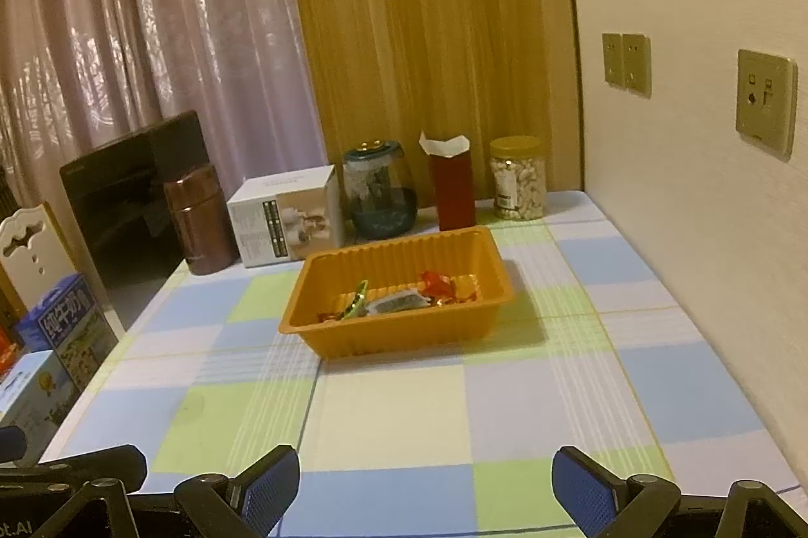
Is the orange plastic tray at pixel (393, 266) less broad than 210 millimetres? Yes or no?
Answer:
No
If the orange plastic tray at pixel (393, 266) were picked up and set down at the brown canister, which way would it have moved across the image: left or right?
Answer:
left
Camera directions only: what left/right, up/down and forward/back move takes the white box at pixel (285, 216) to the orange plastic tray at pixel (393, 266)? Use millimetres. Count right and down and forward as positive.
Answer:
[195, 105, -91]
